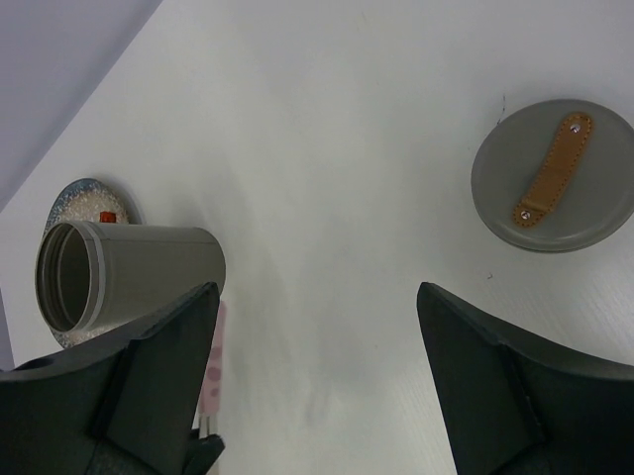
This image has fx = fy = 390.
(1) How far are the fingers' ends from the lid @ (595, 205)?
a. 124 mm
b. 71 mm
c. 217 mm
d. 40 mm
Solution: c
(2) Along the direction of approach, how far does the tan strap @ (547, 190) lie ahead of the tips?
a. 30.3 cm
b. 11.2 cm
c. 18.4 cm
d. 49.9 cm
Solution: b
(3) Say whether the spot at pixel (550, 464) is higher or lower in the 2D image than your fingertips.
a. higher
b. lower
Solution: b
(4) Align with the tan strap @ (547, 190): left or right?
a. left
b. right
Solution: b
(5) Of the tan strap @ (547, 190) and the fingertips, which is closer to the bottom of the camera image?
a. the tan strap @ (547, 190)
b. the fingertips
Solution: b
